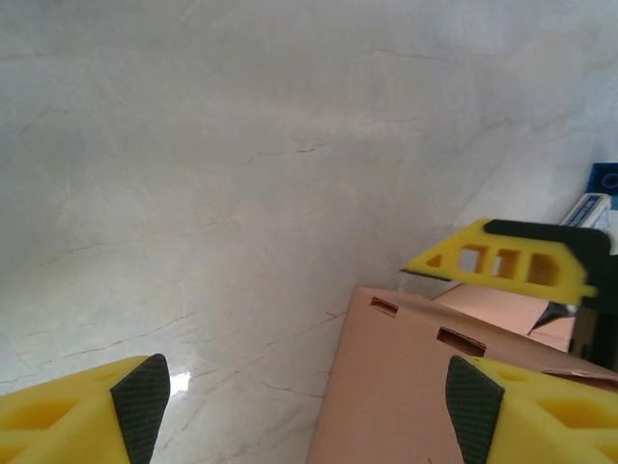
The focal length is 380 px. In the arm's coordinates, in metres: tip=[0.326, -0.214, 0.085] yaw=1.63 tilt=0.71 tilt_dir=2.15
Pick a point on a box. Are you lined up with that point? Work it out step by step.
Box: pixel (382, 415)
Spot straight below the gripper: (202, 309)
Offset right in the picture ≈ 0.053 m
Offset up in the picture ≈ -0.042 m
Picture right, in the arm's axes = (cos(yaw), sin(yaw)) = (cos(1.63), sin(1.63)) = (-0.059, 0.998)
Picture up, in the arm's axes = (-sin(yaw), cos(yaw)) = (-0.998, -0.059)
Move = offset right × picture right + offset up × picture up = 0.053 × (-0.059, 0.998) + (-0.042) × (-0.998, -0.059) = (0.039, 0.055) m
Target = tip + move = (0.326, -0.214) + (0.039, 0.055) = (0.365, -0.159) m
Length of the move = √(0.039² + 0.055²) = 0.067 m
Lined up (within 0.02 m)? 0.067 ≥ 0.02, so no
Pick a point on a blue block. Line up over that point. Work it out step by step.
Blue block: pixel (603, 174)
Spot straight below the gripper: (202, 309)
Offset right in the picture ≈ 0.364 m
Offset up in the picture ≈ 0.055 m
Picture right, in the arm's axes = (cos(yaw), sin(yaw)) = (cos(1.63), sin(1.63)) = (-0.059, 0.998)
Picture up, in the arm's axes = (-sin(yaw), cos(yaw)) = (-0.998, -0.059)
Move = offset right × picture right + offset up × picture up = 0.364 × (-0.059, 0.998) + 0.055 × (-0.998, -0.059) = (-0.076, 0.360) m
Target = tip + move = (0.326, -0.214) + (-0.076, 0.360) = (0.250, 0.146) m
Length of the move = √((-0.076)² + 0.360²) = 0.368 m
Already lined up (within 0.02 m)? 0.368 ≥ 0.02, so no
